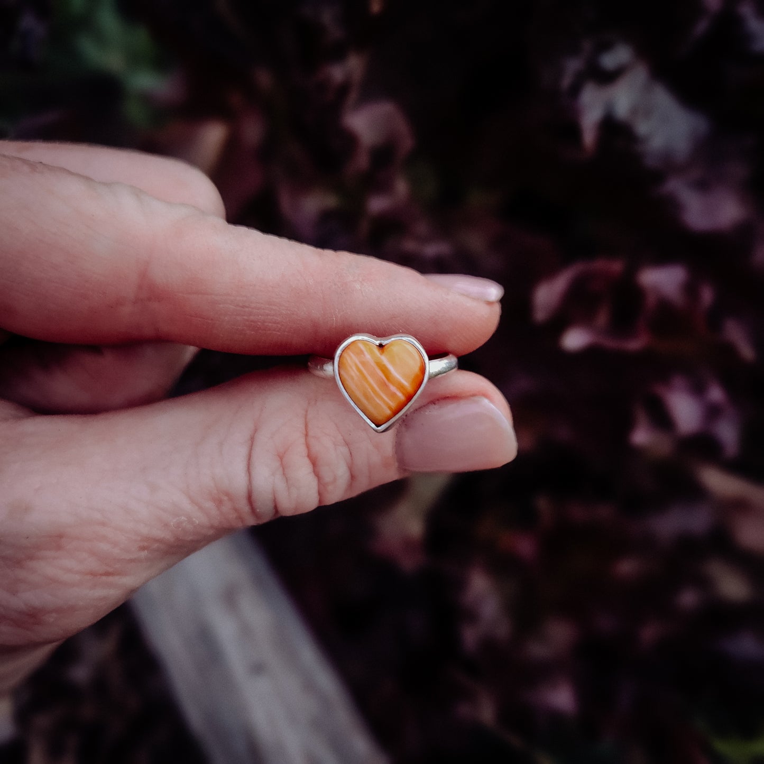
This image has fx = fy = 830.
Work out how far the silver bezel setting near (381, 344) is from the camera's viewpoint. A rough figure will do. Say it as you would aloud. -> One hundred seven millimetres.
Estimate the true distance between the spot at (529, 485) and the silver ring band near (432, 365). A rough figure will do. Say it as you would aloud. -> Thirty-nine millimetres.
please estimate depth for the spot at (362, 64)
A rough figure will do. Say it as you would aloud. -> One hundred thirty-five millimetres.
